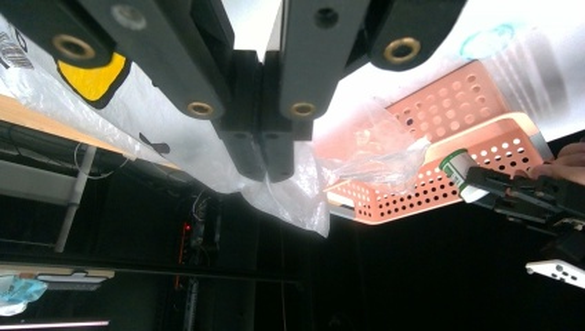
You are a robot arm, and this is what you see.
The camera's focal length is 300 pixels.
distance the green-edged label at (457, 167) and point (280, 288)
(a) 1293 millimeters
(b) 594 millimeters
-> a
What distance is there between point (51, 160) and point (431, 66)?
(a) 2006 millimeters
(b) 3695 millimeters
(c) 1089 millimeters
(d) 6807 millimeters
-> a
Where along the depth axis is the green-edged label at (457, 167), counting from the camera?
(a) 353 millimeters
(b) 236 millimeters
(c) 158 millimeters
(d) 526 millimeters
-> a
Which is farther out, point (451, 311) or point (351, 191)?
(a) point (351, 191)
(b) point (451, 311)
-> b
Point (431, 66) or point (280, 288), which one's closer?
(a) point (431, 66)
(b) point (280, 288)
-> a
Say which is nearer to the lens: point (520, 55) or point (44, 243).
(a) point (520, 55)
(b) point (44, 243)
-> a
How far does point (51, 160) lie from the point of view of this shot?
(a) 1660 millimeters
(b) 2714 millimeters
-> a
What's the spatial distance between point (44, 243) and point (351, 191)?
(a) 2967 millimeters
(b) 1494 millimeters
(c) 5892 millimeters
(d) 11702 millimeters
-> b
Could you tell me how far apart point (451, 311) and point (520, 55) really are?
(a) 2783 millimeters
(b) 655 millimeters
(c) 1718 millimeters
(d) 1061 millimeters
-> d
